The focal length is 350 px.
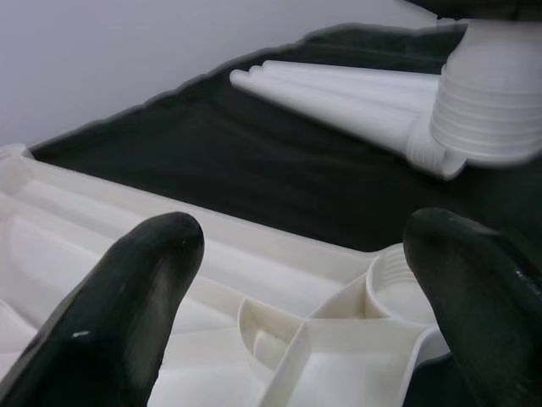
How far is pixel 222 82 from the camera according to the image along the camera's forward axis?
585mm

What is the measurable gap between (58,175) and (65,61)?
0.199 metres

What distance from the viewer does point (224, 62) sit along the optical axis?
597 mm

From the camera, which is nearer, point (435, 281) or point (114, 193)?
point (435, 281)

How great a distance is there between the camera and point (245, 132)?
15.97 inches

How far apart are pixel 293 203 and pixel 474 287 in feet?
0.695

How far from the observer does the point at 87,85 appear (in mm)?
485

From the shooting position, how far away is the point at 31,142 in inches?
18.41

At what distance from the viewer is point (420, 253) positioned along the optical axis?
0.091 m

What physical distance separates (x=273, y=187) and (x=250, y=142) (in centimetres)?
10.2

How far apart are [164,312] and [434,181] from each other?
25.1 cm

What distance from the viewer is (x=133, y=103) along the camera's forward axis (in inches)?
20.91

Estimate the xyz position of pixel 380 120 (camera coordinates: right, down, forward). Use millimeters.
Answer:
(100, -75, 323)

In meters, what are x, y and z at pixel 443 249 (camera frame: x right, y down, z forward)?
(0.040, 0.012, 0.081)

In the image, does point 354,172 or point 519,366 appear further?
point 354,172

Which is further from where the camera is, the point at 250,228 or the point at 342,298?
the point at 250,228

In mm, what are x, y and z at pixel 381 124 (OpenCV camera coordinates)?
(100, -72, 321)

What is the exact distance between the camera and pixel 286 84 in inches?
19.11

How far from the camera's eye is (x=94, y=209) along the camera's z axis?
320 millimetres

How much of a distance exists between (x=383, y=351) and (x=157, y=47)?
528 millimetres

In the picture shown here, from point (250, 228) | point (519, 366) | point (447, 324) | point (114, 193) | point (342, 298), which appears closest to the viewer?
point (519, 366)

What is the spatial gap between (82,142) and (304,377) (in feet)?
1.484

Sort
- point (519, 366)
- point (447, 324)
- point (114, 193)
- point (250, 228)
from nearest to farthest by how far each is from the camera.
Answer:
1. point (519, 366)
2. point (447, 324)
3. point (250, 228)
4. point (114, 193)
